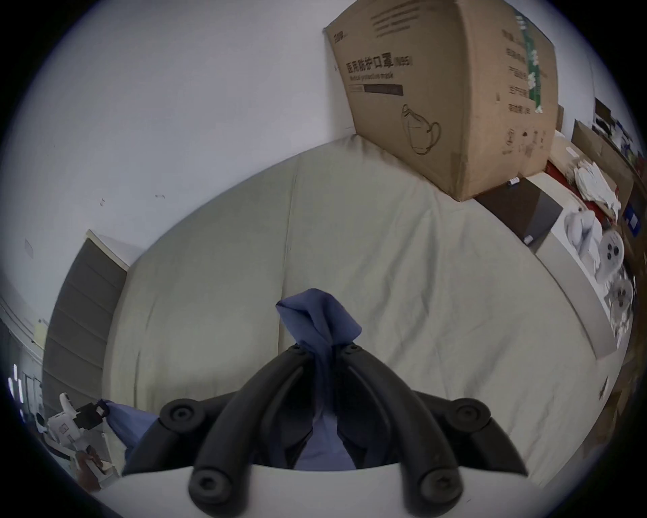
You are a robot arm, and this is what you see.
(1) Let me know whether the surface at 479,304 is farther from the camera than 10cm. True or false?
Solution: true
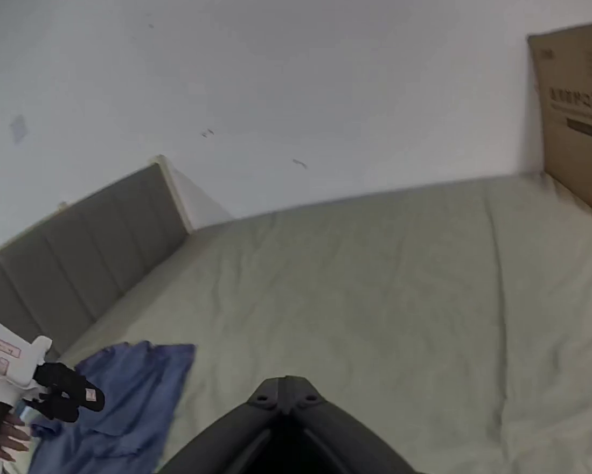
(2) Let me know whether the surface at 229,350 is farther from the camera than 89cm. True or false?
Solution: false
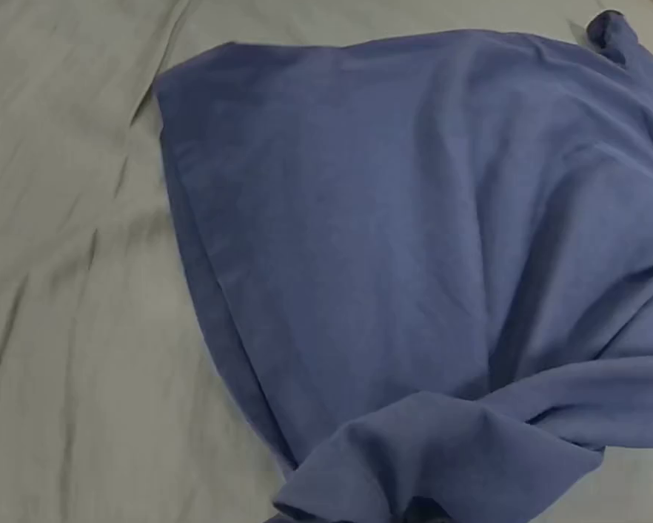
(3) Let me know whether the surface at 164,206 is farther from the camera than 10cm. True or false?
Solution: true
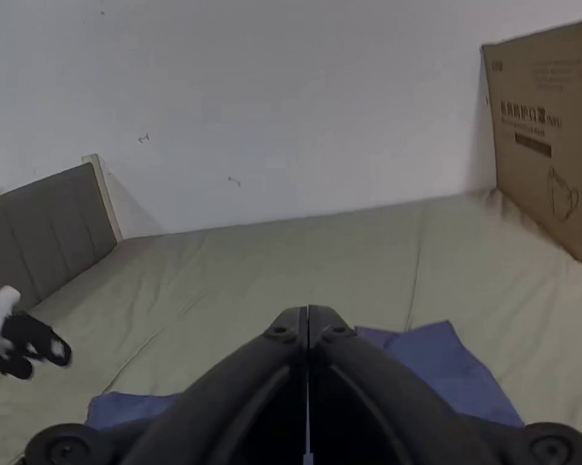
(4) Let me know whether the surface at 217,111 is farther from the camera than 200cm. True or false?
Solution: false
